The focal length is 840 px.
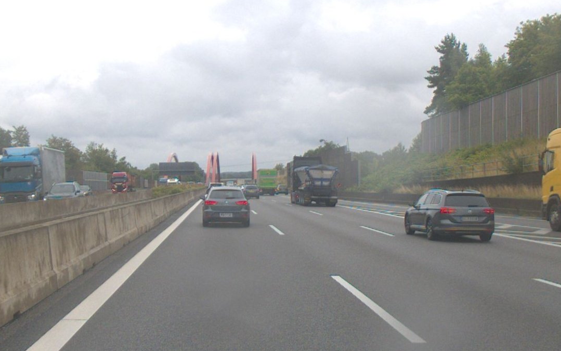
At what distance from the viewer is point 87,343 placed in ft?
25.3

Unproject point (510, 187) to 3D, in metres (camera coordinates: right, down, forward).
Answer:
(14.41, 0.73, 53.40)

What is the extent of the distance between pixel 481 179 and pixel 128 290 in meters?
51.4

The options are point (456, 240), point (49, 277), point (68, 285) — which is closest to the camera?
point (49, 277)

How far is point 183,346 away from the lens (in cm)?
775

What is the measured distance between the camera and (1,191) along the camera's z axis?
6255cm

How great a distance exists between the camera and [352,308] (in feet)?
34.5

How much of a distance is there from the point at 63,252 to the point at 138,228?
35.7 feet

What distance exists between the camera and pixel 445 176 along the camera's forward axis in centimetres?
7419

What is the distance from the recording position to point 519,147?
6661 cm

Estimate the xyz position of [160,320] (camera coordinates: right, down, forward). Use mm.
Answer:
(-1320, 1521, 9207)

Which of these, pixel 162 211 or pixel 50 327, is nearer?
pixel 50 327

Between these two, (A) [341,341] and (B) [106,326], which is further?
(B) [106,326]

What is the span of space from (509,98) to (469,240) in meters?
54.4

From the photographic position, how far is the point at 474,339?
864cm

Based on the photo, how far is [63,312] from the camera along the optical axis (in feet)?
31.9

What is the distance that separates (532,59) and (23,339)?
64.3m

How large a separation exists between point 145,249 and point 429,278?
25.0 feet

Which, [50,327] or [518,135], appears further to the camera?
[518,135]

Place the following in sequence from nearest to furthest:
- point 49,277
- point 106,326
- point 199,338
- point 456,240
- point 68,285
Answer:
point 199,338 < point 106,326 < point 49,277 < point 68,285 < point 456,240

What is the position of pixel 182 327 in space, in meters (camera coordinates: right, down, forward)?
(-1.05, 1.54, 8.87)

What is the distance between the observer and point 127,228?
69.0 feet

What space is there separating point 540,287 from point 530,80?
64.7m
